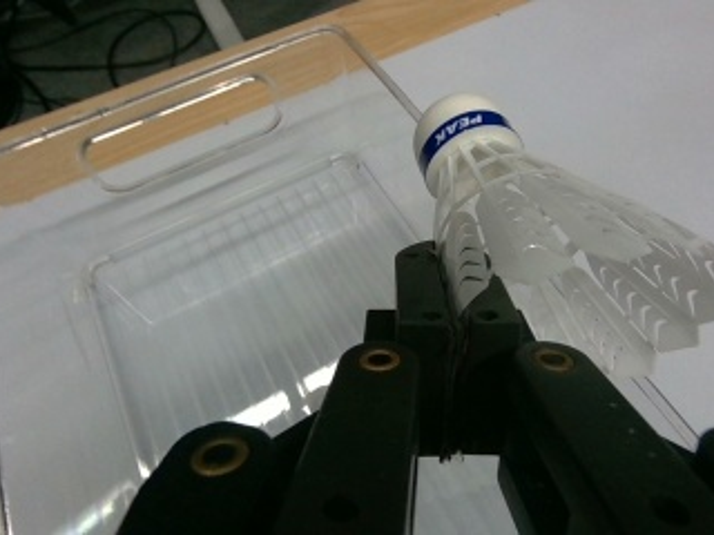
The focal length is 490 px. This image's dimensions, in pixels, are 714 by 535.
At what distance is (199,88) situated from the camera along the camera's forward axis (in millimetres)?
320

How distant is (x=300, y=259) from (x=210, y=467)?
0.600 ft

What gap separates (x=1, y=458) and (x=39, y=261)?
9.3cm

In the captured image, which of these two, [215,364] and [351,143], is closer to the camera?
[215,364]

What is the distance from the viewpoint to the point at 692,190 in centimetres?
23.9

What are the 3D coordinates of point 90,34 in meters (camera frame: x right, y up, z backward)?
(-0.736, 0.647, -1.393)

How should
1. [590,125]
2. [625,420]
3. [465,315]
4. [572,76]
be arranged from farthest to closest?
[572,76] > [590,125] > [465,315] > [625,420]

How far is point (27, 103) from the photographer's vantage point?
50.17 inches

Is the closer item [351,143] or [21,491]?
[21,491]

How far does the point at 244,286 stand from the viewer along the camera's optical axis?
23.6 cm

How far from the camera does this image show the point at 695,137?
0.26 meters

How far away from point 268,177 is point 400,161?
0.237 ft

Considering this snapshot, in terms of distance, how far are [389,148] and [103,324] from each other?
0.17m

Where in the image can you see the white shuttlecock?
[545, 235]

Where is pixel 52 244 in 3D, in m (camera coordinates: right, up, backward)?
(-0.154, 0.012, -0.257)

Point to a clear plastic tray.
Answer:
(54, 368)

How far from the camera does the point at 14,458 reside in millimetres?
205

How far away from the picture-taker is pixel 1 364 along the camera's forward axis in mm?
227

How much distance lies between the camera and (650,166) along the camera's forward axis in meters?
0.25
